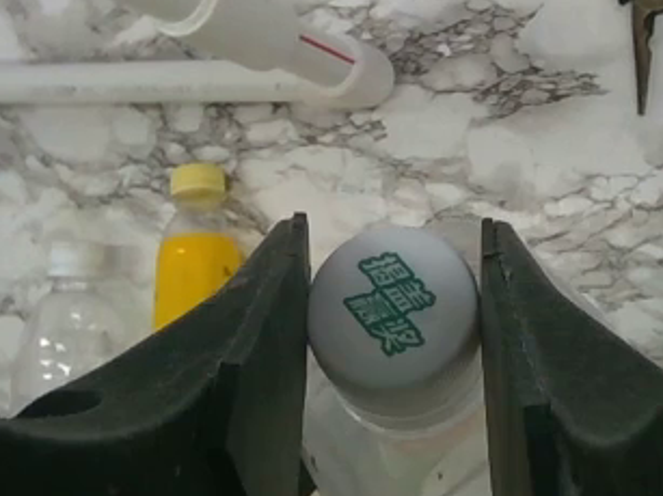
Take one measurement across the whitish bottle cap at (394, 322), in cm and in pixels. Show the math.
Actual size ≈ 3.0 cm
Endpoints: (394, 227), (394, 423)
Apparent size = 423 - 227 = 196 px
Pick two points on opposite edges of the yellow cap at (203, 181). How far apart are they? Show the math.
Actual size ≈ 3.0 cm
Endpoints: (171, 181), (225, 181)
Apparent size = 225 - 171 = 54 px
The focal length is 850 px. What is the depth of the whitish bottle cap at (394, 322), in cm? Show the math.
Distance = focal length · actual size / apparent size = 850 · 3.0 / 196 = 13.0 cm
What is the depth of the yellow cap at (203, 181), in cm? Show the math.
Distance = focal length · actual size / apparent size = 850 · 3.0 / 54 = 47.2 cm
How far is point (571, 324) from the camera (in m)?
0.097
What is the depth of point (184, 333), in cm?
9.6
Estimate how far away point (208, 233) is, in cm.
46.0
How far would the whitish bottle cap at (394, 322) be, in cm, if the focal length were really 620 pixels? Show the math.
Distance = focal length · actual size / apparent size = 620 · 3.0 / 196 = 9.5 cm
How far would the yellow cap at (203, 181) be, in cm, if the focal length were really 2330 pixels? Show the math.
Distance = focal length · actual size / apparent size = 2330 · 3.0 / 54 = 129.4 cm
